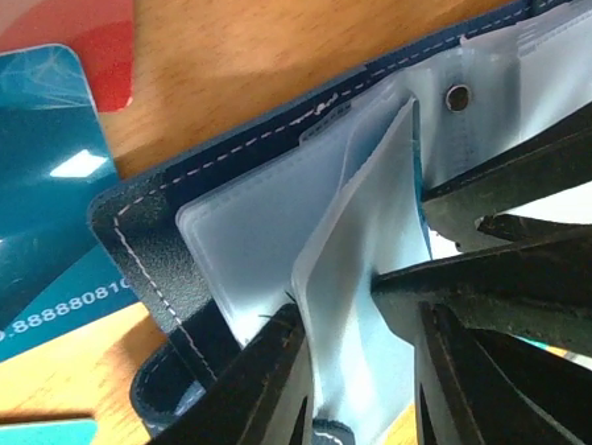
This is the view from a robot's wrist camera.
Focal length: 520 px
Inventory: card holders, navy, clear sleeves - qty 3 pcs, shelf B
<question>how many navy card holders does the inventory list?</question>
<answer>The inventory lists 3 pcs.</answer>
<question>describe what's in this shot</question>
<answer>Black gripper fingers are at a dark blue stitched card holder with clear plastic sleeves, on a wooden surface with blue and red cards nearby.</answer>
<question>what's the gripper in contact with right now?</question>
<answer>It's touching a clear plastic sleeve in a dark blue stitched holder.</answer>
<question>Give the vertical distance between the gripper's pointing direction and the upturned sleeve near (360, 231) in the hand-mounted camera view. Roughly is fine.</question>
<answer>1 centimeter up</answer>
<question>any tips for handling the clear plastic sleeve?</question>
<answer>Pinch the edge gently, don't crease it.</answer>
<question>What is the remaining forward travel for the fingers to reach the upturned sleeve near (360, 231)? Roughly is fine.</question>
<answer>2 centimeters</answer>
